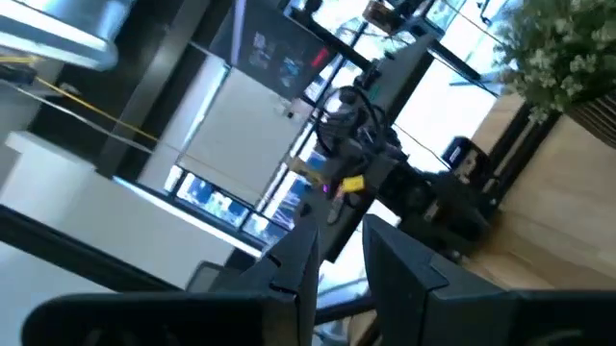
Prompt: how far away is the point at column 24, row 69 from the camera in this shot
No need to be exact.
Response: 8 feet

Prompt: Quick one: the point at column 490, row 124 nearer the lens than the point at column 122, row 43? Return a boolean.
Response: true

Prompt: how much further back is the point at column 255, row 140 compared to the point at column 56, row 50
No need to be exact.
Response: 4 feet

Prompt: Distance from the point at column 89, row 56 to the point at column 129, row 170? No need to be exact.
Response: 4 feet

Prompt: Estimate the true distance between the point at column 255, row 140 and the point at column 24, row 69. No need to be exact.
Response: 6 feet

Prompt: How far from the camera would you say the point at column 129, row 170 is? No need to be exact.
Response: 11 feet

